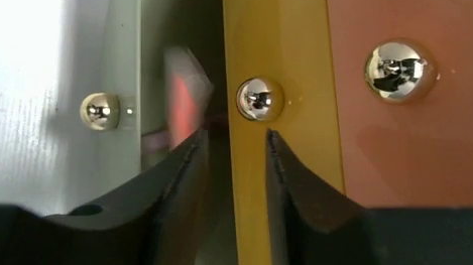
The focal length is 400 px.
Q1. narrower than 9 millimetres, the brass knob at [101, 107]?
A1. nope

